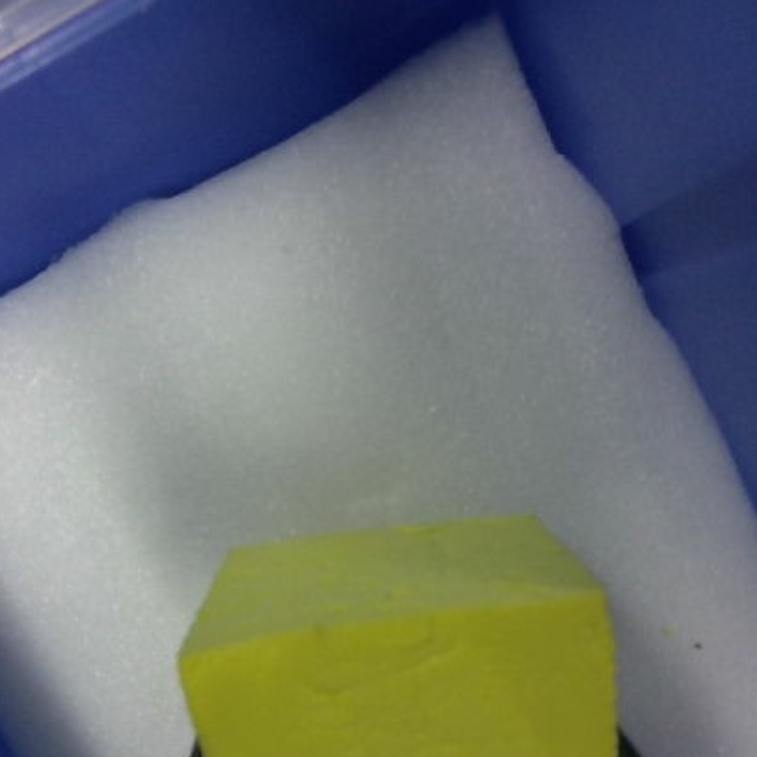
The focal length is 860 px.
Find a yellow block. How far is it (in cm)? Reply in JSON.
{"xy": [406, 700], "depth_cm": 11.7}
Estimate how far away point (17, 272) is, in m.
0.19
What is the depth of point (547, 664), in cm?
11.6
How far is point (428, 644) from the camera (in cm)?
11.6
